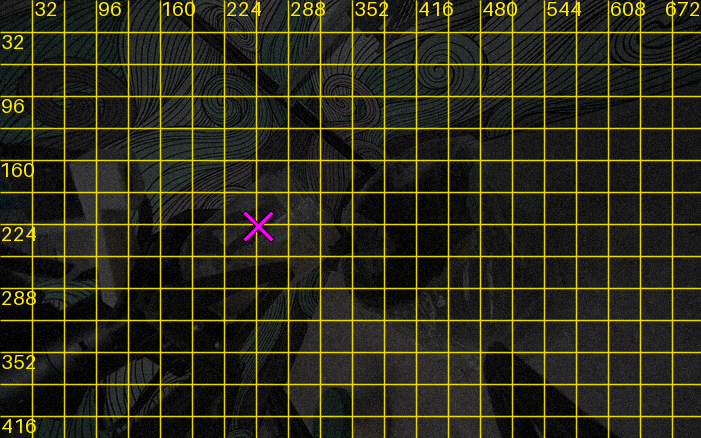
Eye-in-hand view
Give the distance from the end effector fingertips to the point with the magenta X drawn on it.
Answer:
4.6 inches
